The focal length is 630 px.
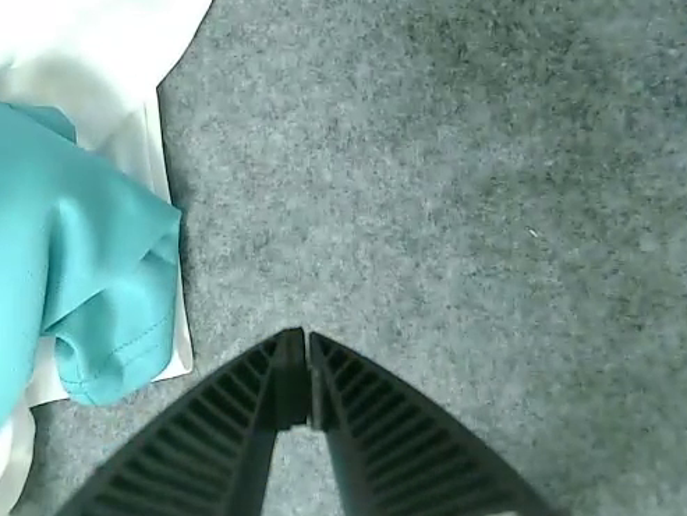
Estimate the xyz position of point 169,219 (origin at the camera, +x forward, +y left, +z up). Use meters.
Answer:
(0.232, 0.064, 0.014)

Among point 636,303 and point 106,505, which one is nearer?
point 106,505

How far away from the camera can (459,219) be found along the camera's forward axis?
0.797 feet

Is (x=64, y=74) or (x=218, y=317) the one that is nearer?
(x=64, y=74)

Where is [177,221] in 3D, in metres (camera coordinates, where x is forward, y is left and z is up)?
(0.237, 0.062, 0.014)

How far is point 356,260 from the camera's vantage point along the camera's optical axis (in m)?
0.248

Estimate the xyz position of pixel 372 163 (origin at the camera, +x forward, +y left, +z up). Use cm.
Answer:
(24.1, -1.1, 3.6)

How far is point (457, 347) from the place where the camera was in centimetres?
25.2

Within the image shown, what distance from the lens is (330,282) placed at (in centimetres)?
25.0

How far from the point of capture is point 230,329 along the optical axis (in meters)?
0.256

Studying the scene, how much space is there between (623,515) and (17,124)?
0.878 feet

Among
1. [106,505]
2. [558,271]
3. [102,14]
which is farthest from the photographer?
[558,271]

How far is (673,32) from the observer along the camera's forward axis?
227 millimetres

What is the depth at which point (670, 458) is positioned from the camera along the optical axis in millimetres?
255

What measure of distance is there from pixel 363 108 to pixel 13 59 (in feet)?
0.410

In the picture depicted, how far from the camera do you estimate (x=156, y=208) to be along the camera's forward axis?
22.6cm

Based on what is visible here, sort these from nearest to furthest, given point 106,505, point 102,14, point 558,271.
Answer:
point 106,505, point 102,14, point 558,271

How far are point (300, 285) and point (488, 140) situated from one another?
9.2cm

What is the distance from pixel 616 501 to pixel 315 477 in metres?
0.122

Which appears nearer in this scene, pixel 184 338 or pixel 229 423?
pixel 229 423

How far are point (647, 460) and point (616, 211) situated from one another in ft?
0.334

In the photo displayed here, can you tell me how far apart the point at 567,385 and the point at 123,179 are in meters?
0.186

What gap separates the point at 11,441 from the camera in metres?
0.231
